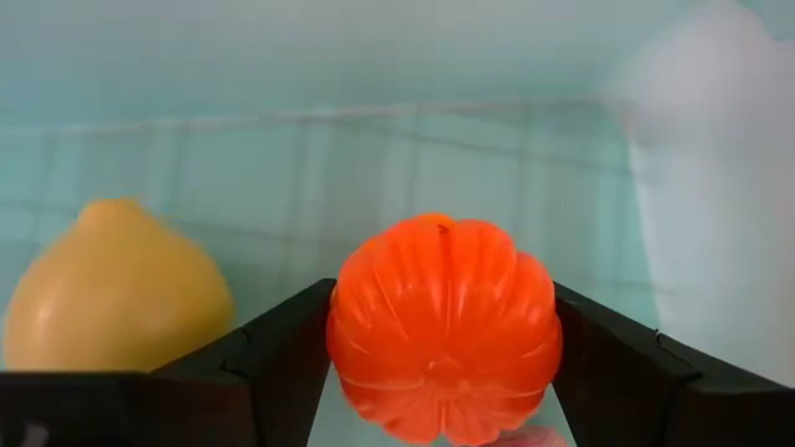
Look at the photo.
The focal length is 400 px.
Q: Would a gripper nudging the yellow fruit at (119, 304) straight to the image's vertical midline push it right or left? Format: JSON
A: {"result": "right"}
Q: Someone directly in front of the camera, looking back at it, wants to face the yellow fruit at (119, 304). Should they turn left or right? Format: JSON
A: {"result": "right"}
